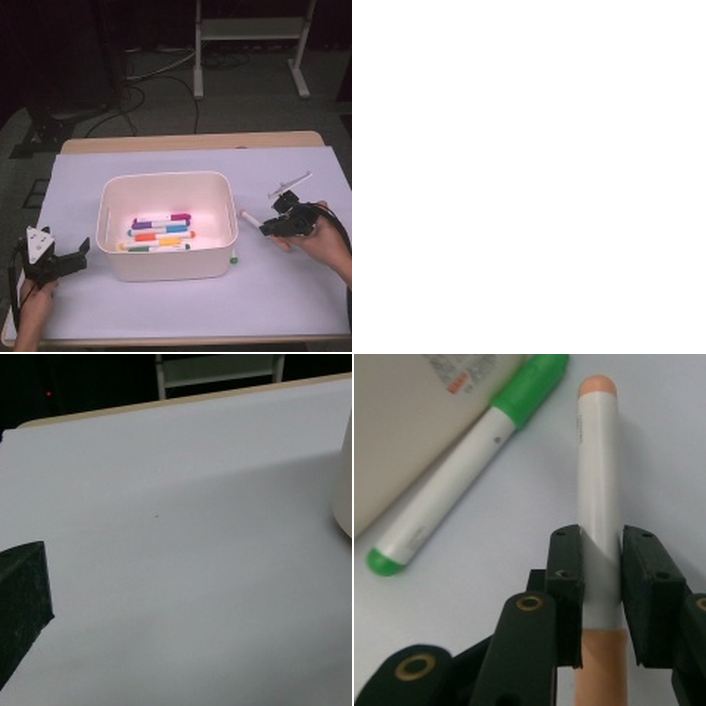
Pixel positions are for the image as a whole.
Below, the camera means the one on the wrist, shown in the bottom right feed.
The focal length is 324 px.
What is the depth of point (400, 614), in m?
0.14
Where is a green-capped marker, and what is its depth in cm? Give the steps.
Location: (470, 461)
Opposite edges: (455, 449), (482, 470)
Apparent span = √((482 − 455)² + (470 − 449)²) = 34 px
Physical span ≈ 1.5 cm
Depth = focal length × physical span / apparent span = 324 × 1.5 / 34 = 14.3 cm
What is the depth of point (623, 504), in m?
0.14
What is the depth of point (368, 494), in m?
0.13
